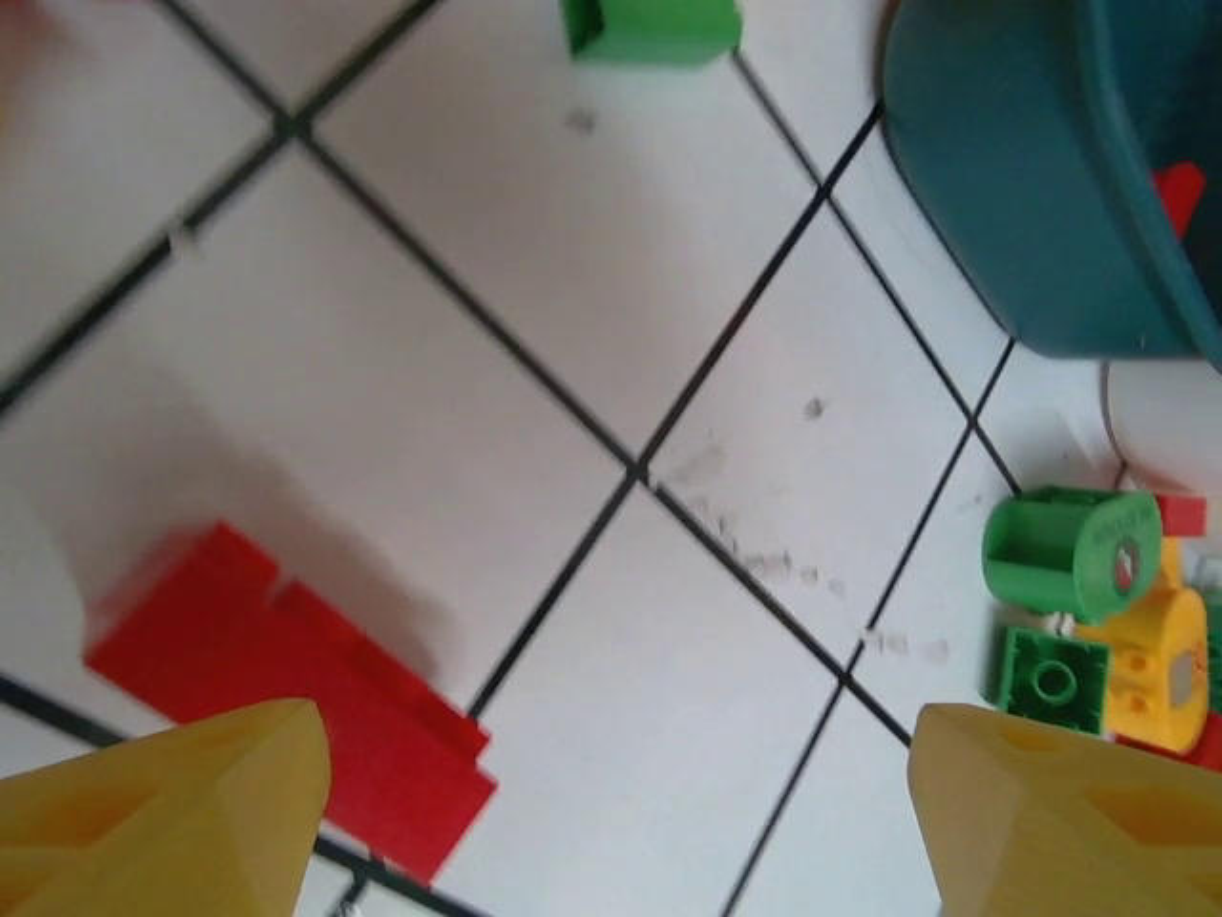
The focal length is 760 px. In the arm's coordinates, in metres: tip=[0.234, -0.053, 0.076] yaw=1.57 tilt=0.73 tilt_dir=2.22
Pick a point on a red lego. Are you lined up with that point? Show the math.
Red lego: pixel (201, 635)
Going straight down, the gripper lands at: (412, 622)
Error right in the picture ~ -0.040 m
Error up in the picture ~ 0.009 m
Picture right, in the arm's axes = (cos(yaw), sin(yaw)) = (cos(1.57), sin(1.57)) = (0.001, 1.000)
Picture up, in the arm's axes = (-sin(yaw), cos(yaw)) = (-1.000, 0.001)
Move = error right * picture right + error up * picture up = -0.040 * (0.001, 1.000) + 0.009 * (-1.000, 0.001) = (-0.009, -0.040) m
Target = tip + move = (0.234, -0.053) + (-0.009, -0.040) = (0.225, -0.093) m
Distance to move = sqrt((-0.009)**2 + (-0.040)**2) = 0.041 m
Lined up (within 0.02 m)? 0.041 >= 0.02, so no
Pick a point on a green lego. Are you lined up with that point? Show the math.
Green lego: pixel (1054, 677)
Going straight down, the gripper lands at: (412, 622)
Error right in the picture ~ 0.218 m
Error up in the picture ~ -0.047 m
Picture right, in the arm's axes = (cos(yaw), sin(yaw)) = (cos(1.57), sin(1.57)) = (0.001, 1.000)
Picture up, in the arm's axes = (-sin(yaw), cos(yaw)) = (-1.000, 0.001)
Move = error right * picture right + error up * picture up = 0.218 * (0.001, 1.000) + (-0.047) * (-1.000, 0.001) = (0.047, 0.218) m
Target = tip + move = (0.234, -0.053) + (0.047, 0.218) = (0.281, 0.165) m
Distance to move = sqrt(0.047**2 + 0.218**2) = 0.223 m
Lined up (within 0.02 m)? 0.223 >= 0.02, so no
